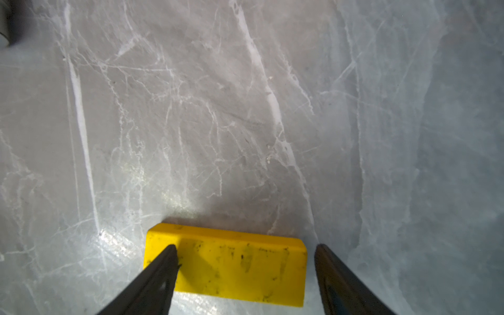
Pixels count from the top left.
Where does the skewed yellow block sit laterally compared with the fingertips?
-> 0.7 cm left
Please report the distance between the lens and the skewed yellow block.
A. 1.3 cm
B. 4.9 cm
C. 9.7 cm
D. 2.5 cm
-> C
